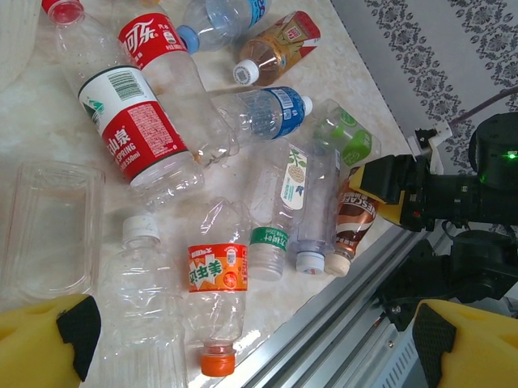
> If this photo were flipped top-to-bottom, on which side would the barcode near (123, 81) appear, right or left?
left
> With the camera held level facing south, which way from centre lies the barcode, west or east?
east
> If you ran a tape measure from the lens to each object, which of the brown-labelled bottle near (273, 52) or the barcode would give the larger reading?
the brown-labelled bottle
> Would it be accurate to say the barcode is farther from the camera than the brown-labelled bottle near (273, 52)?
no
